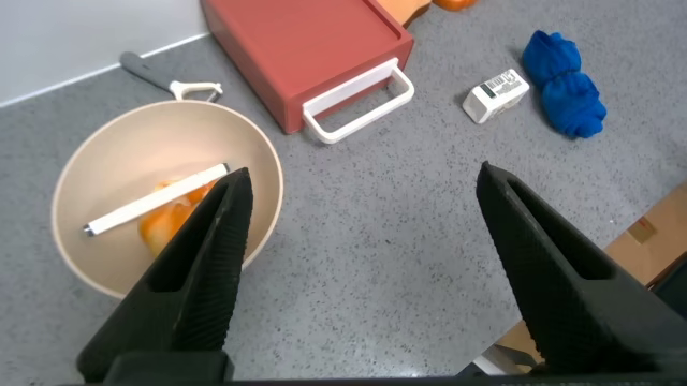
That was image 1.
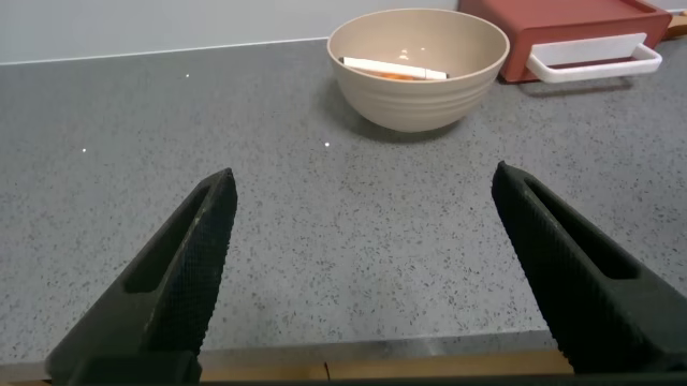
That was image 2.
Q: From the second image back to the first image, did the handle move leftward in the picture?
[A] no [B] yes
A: B
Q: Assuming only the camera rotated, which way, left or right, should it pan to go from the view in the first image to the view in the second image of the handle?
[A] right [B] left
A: B
